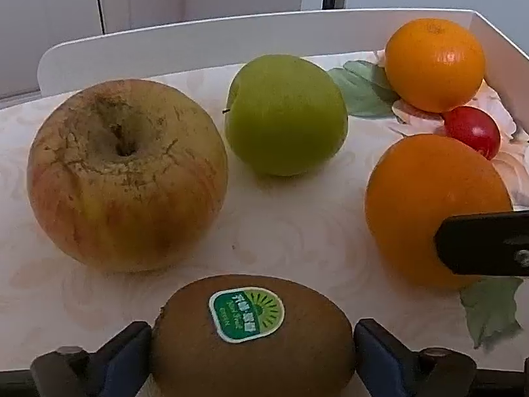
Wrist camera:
Would it be wrong to deny that the apple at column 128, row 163 is to the right of the kiwi, from the camera's perspective? Format: JSON
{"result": "no"}
Measuring in pixels up from the bottom edge of the photo, is the apple at a lesser height than the kiwi? Format: JSON
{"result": "no"}
If the apple were moved slightly rightward in the frame, would it get farther from the kiwi in the image? Format: JSON
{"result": "no"}
